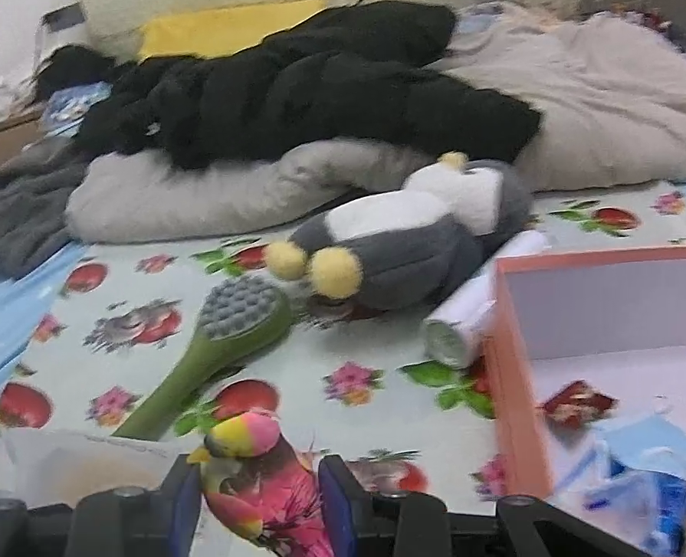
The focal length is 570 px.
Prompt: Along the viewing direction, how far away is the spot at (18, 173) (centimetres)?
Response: The spot at (18, 173) sits 105.5 centimetres from the camera.

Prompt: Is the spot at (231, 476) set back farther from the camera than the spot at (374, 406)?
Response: No.

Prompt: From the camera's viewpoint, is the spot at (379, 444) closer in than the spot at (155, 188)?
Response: Yes.

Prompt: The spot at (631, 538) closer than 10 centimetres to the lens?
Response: No.

